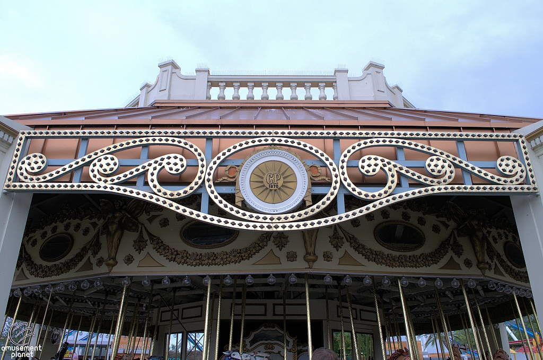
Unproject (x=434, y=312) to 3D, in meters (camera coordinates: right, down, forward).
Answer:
(5.90, 4.79, 14.02)

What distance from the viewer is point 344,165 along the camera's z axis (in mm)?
5824

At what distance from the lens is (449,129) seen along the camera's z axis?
6.49 m

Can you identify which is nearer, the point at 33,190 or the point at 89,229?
the point at 33,190

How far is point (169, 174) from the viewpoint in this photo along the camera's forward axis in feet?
19.6

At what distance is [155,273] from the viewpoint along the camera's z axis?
25.4ft

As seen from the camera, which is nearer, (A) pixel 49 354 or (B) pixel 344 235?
(B) pixel 344 235

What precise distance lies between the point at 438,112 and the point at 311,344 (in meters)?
5.95

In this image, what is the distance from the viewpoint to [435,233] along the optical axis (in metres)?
8.18

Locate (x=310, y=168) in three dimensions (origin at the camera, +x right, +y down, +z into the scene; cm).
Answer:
(59, -18, 588)

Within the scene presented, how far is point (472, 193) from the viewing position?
5.65m

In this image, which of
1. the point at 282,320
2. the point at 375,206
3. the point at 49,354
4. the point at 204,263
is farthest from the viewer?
the point at 49,354

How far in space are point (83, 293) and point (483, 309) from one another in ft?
43.3

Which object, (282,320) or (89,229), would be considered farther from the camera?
(282,320)

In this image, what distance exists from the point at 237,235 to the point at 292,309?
13.4ft

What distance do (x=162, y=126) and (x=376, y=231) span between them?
4719 millimetres

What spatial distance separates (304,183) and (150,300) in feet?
21.8

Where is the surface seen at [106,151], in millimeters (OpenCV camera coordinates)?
(-2539, -440, 5941)

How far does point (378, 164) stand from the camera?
574cm

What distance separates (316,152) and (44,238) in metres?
6.41

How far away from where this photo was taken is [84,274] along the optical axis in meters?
8.02

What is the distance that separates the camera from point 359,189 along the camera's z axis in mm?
5656

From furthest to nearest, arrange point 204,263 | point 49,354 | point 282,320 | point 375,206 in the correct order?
point 49,354 > point 282,320 > point 204,263 > point 375,206
